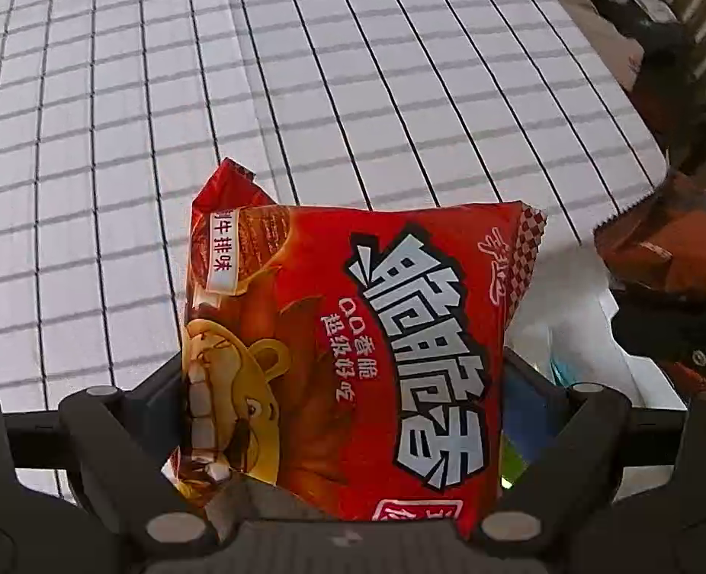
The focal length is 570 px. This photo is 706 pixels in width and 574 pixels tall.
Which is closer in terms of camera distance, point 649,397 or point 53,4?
point 649,397

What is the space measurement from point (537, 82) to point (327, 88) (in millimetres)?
183

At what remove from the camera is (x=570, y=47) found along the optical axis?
479 millimetres

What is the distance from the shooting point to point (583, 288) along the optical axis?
0.376 m

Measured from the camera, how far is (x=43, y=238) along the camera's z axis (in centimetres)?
36.1

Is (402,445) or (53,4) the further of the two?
(53,4)

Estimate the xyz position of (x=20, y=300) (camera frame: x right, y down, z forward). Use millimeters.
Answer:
(-224, 14, 342)

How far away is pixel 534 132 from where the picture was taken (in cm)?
43.2

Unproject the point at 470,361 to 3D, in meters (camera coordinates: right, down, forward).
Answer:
(0.027, 0.018, 0.133)

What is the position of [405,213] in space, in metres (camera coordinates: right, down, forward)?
(0.013, -0.018, 0.139)

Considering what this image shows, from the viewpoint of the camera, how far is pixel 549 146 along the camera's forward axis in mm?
428

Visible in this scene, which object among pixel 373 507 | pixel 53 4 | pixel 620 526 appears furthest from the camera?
pixel 53 4

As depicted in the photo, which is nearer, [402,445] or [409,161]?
[402,445]

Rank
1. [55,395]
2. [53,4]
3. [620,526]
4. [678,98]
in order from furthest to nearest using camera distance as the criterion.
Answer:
1. [678,98]
2. [53,4]
3. [55,395]
4. [620,526]

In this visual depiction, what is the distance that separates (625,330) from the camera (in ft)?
0.506

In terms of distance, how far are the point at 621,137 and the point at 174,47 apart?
39.2 centimetres

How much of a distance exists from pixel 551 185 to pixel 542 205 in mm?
21

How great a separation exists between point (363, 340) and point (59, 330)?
283 mm

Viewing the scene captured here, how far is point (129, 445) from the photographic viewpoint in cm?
8.1

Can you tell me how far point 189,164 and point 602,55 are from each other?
2.503 feet

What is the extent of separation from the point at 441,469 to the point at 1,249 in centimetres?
35.9

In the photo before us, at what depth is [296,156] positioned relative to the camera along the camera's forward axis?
40.5 cm

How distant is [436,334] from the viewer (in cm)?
13.3
